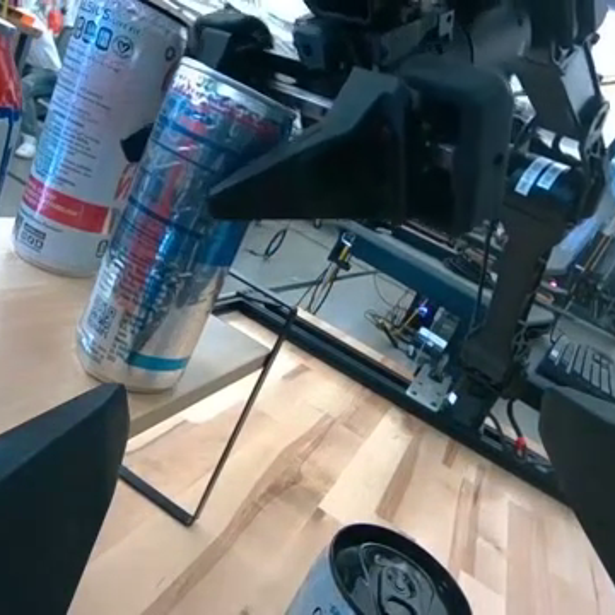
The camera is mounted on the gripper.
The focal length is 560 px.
### Exchanging the white can seen at x=123, y=52 with the silver can seen at x=222, y=125, does the white can seen at x=123, y=52 travel toward the image's left or right side?
right

### Which side of the frame, left or right, is free of the white can seen at x=123, y=52?
right

